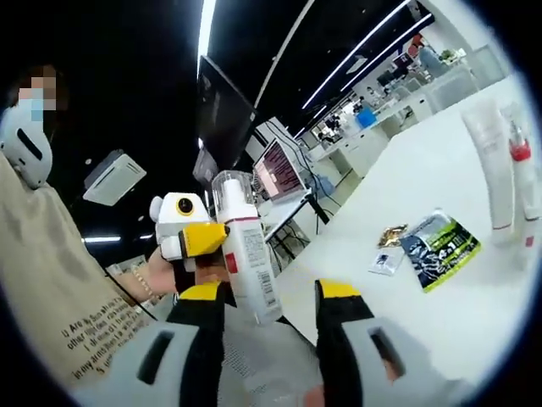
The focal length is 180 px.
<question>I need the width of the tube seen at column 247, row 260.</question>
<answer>3.1 centimetres</answer>
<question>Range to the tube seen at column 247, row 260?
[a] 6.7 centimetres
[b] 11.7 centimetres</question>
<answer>b</answer>
